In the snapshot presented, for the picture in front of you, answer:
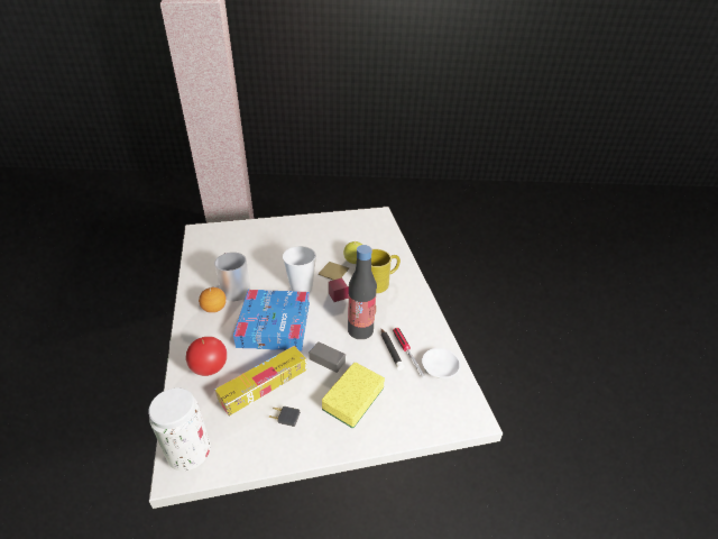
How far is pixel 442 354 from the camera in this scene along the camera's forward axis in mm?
997

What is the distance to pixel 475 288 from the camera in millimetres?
2519

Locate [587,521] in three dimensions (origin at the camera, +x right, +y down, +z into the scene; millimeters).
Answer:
(781, 862, 1581)

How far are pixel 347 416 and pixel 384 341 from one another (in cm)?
22.3

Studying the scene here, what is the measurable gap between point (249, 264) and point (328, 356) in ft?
1.336

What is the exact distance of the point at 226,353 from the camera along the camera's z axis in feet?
3.088

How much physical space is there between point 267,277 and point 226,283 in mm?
132

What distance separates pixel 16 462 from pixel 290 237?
136.2cm

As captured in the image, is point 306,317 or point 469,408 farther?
point 306,317

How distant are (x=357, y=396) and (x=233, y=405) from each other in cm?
23.3

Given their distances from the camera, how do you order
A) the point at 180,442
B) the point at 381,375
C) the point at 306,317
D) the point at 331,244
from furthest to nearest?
the point at 331,244
the point at 306,317
the point at 381,375
the point at 180,442

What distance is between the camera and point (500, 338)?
223.3 cm

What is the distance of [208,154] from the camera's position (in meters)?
1.934

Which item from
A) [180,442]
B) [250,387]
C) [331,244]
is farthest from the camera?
[331,244]

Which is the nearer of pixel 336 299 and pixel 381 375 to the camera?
pixel 381 375

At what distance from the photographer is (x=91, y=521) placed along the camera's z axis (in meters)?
1.535

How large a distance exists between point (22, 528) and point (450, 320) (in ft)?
6.075

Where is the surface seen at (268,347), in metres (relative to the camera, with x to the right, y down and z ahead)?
(-0.196, 0.170, 1.005)

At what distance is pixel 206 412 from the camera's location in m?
0.883

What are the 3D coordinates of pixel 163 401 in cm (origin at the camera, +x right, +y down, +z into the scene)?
(-31.2, 21.0, 73.6)

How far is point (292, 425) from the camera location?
0.859m

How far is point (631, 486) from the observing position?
168.0 centimetres

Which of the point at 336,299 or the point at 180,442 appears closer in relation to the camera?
the point at 180,442
